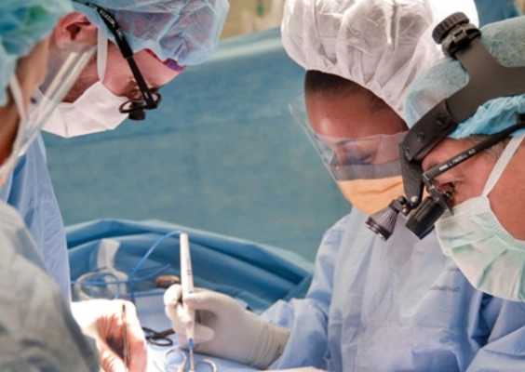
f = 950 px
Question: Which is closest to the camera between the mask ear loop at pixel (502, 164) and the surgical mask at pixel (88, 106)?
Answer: the mask ear loop

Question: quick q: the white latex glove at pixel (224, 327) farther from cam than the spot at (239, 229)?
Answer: no

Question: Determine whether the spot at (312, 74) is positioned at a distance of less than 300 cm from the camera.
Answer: yes

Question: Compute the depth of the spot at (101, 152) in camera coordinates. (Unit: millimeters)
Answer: 2032 mm

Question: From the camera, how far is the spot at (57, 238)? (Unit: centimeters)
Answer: 136.5 cm

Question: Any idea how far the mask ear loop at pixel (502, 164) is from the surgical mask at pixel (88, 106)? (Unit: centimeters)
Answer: 56.3 cm

